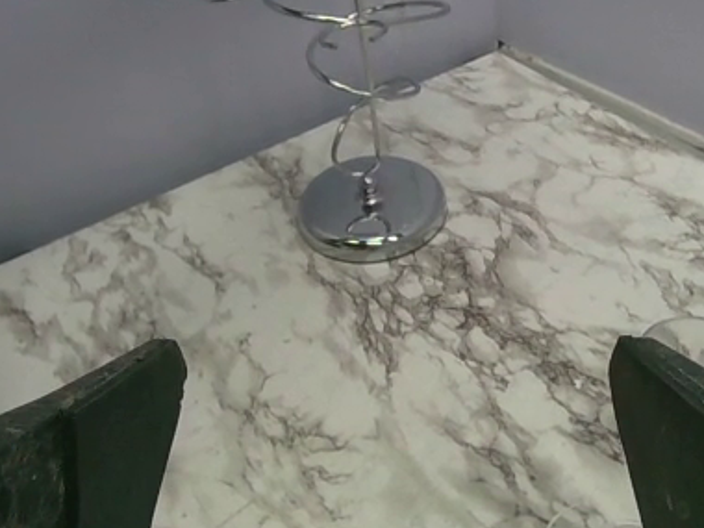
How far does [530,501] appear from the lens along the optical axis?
482mm

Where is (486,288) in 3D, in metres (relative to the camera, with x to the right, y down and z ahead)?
(0.119, 0.021, 0.633)

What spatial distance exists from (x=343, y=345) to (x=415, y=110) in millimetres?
365

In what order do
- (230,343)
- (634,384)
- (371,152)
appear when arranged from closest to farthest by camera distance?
(634,384)
(230,343)
(371,152)

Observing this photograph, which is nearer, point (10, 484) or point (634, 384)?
point (10, 484)

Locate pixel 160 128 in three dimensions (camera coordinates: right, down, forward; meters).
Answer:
(-0.205, -0.146, 0.811)

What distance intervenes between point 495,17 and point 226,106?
0.398m

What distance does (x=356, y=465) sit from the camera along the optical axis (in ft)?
1.717

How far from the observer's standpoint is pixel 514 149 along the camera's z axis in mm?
778

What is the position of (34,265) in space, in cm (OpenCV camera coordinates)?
(-30.6, 0.2, 74.2)

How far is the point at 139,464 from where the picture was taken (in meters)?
0.130

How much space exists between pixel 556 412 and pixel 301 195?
1.193ft

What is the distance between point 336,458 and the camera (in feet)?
1.743

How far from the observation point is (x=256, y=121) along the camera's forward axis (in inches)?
34.24

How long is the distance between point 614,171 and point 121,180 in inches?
20.73

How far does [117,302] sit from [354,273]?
21.7cm

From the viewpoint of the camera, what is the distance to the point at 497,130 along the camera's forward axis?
810mm

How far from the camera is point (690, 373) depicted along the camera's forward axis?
0.111 metres

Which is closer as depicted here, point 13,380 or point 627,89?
point 13,380

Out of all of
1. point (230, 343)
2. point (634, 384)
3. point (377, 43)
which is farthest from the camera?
point (377, 43)

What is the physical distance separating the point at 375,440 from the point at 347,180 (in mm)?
296

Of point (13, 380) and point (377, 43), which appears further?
point (377, 43)

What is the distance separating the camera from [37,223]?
797 mm
